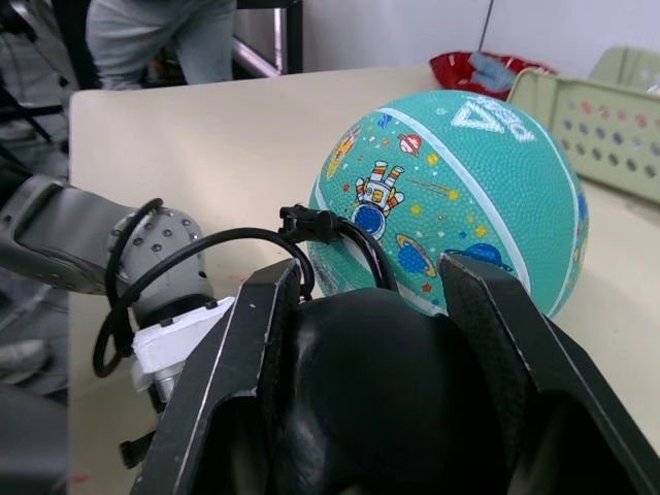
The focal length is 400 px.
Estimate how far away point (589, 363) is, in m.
0.06
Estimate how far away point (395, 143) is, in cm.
20.0
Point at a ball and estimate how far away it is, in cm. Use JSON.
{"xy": [452, 172], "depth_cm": 18.4}
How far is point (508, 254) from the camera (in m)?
0.18
